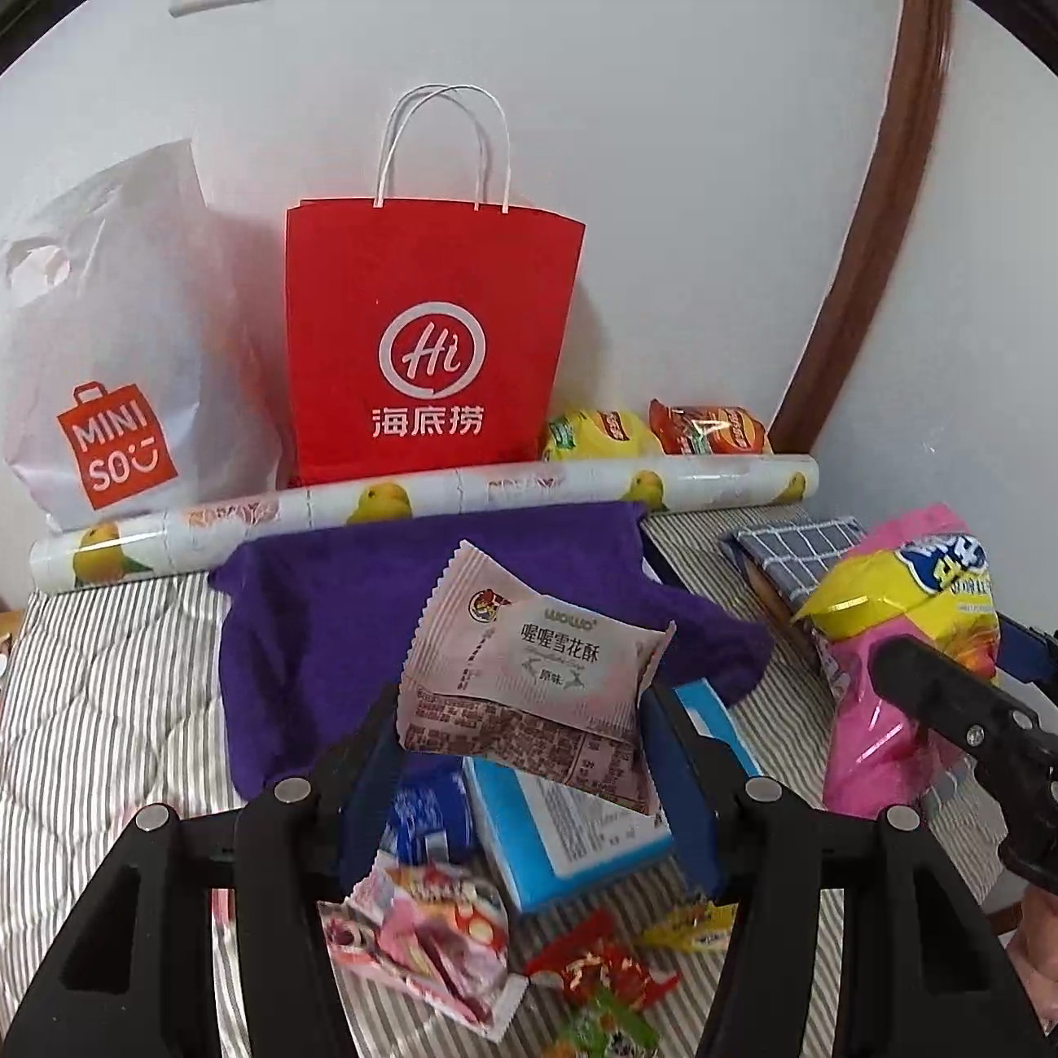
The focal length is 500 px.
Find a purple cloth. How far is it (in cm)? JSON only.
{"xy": [324, 615], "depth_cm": 34.6}
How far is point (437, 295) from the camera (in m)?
0.328
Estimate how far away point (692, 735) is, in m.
0.094
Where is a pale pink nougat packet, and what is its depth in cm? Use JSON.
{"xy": [519, 677], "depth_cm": 11.1}
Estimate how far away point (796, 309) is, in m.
0.564
